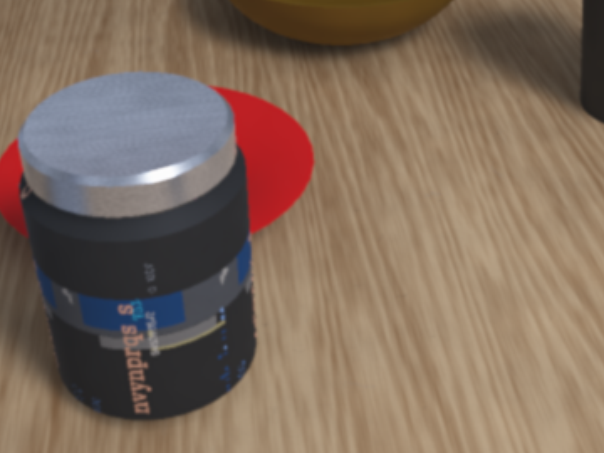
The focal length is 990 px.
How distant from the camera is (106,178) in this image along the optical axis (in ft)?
0.946

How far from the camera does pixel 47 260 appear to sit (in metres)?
0.314

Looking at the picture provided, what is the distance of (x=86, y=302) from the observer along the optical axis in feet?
1.031

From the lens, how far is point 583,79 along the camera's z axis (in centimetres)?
50.6

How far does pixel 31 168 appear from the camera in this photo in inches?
11.75

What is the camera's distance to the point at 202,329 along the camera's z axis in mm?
328

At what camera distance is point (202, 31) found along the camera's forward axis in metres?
0.596

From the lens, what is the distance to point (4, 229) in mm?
442
